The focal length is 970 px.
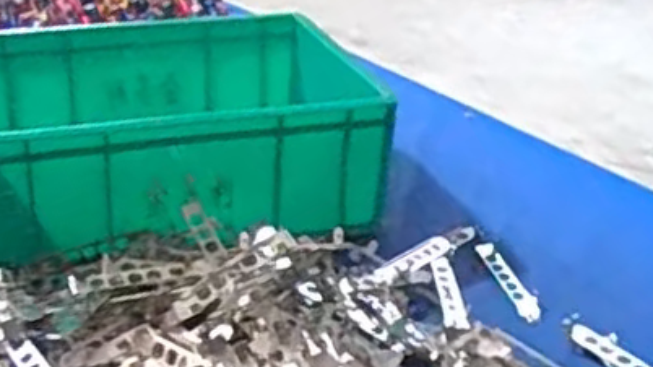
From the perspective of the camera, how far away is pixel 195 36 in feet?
3.823

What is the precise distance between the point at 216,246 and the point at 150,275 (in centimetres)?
7.6

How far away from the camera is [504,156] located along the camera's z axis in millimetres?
1257

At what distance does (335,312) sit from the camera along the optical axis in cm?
82.5

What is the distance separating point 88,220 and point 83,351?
17.2 cm

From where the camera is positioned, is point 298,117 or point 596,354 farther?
point 298,117

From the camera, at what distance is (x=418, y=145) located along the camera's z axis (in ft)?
3.976

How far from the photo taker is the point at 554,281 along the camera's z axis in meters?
0.945

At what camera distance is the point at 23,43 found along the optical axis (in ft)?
3.593

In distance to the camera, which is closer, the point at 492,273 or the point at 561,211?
the point at 492,273

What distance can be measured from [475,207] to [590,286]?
7.12 inches

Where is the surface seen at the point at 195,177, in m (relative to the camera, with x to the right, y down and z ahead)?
(-0.122, -0.005, 0.906)

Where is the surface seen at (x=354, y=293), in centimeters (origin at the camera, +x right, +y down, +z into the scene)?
(2.4, 9.5, 84.2)

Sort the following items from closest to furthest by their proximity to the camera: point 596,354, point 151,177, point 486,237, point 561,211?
point 596,354 < point 151,177 < point 486,237 < point 561,211

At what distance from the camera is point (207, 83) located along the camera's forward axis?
1166 millimetres

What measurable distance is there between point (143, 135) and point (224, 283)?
161mm

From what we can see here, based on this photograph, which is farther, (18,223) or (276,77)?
(276,77)

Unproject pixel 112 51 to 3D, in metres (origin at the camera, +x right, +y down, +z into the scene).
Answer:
(-0.248, -0.154, 1.125)

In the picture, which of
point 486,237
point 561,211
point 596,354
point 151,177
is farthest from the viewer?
point 561,211

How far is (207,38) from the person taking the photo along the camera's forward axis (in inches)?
45.99

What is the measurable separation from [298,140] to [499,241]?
23.9 cm

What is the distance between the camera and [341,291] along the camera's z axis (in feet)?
2.738

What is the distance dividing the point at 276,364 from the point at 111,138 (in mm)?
276
